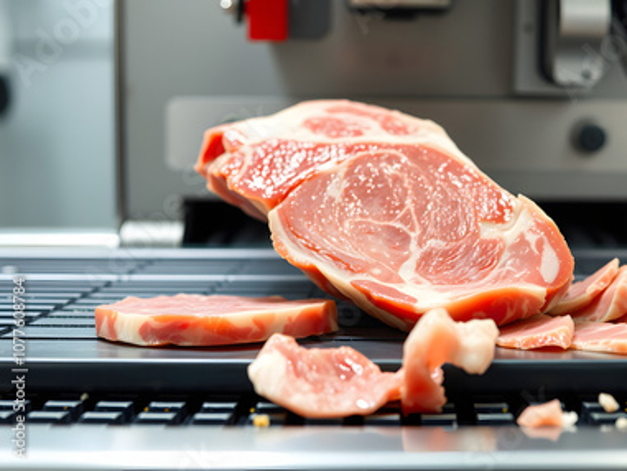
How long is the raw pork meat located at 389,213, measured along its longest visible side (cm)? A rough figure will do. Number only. 21
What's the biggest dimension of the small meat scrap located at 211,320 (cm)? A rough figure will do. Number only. 12
